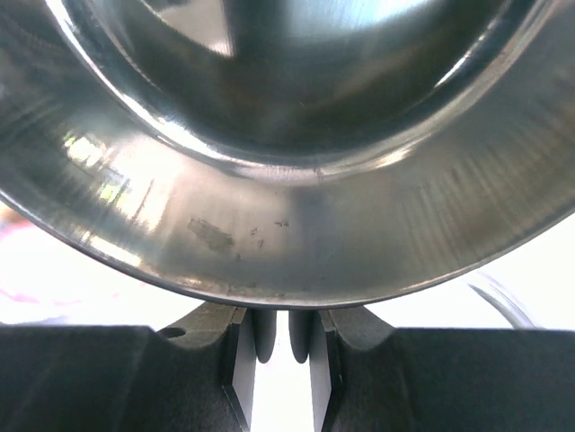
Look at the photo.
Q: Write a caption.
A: A shiny, rounded metal object fills the view above a gripper, against a bright, blurry background.
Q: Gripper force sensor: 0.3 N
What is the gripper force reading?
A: 0.3 N
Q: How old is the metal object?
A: Can't tell from the photo.
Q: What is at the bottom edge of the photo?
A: Those are the dark jaws of a gripper.
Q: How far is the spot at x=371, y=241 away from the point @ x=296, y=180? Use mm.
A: 22 millimetres
